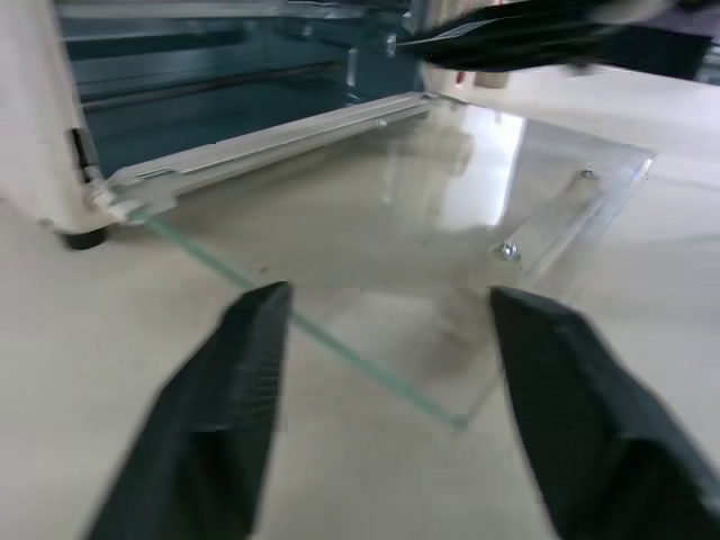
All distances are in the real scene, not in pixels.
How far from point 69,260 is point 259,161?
0.100 m

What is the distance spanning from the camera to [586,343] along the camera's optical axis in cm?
7.1

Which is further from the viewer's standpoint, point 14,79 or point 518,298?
point 14,79

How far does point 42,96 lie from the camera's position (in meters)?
0.168

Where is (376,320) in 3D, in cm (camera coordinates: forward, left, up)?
(17.9, -0.7, -1.9)

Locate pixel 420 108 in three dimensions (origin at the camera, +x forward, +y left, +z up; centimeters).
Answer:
(36.5, -5.0, 13.5)

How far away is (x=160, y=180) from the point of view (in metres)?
0.191

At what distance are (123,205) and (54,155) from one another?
0.035 metres

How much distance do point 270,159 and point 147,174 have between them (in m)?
0.060

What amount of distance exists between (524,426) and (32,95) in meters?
0.202

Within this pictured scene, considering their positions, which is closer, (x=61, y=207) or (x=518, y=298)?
(x=518, y=298)

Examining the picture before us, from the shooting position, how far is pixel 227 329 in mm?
75

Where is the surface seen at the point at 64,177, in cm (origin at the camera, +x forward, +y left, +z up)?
(18.6, 12.5, 4.0)

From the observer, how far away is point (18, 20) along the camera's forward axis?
151 millimetres

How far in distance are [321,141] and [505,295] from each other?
19.4 centimetres

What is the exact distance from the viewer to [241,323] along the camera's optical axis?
7.6 cm

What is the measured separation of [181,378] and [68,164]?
163mm

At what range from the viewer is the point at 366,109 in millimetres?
303

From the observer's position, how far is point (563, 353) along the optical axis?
0.071 meters

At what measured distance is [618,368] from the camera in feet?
0.219
